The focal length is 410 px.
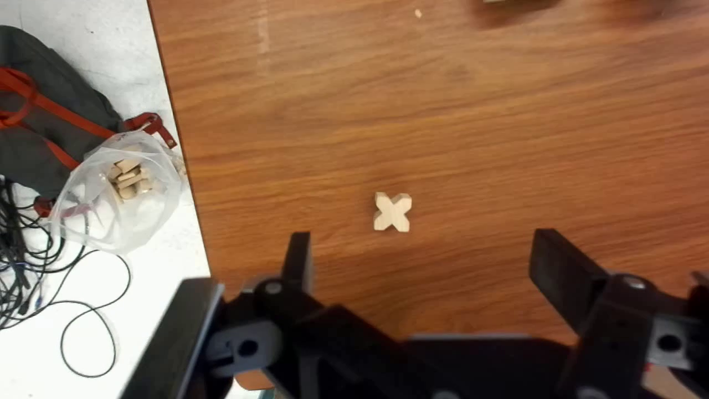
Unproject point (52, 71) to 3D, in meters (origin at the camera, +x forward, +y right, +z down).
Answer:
(0.932, -0.692, -0.295)

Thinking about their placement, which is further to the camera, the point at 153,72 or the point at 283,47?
the point at 153,72

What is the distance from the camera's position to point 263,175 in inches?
12.05

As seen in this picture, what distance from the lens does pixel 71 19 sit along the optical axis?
0.997m

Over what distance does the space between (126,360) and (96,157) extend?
64.7 centimetres

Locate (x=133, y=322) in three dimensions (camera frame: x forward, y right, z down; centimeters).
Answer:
(114.9, -62.4, 34.5)

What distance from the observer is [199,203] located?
311 mm

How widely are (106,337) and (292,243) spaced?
1.279 m

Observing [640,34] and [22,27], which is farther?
[22,27]

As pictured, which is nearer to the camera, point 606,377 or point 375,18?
point 606,377

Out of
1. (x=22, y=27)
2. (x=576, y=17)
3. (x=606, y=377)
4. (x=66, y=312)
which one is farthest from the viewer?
(x=66, y=312)

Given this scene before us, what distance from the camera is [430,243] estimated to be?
0.314 metres

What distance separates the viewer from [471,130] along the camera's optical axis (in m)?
0.297

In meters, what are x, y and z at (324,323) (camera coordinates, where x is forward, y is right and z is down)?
(0.091, -0.007, 0.028)

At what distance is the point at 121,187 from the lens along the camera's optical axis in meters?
0.965

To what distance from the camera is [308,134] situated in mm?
300

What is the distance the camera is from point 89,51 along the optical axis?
1.014 meters

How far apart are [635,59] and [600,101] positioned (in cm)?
3.6

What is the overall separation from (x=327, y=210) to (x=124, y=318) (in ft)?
3.593

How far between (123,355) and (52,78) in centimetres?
76.1

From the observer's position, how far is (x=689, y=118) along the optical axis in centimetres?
29.2

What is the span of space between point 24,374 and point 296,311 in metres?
1.518

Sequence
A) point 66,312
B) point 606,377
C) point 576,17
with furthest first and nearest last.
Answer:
point 66,312
point 576,17
point 606,377
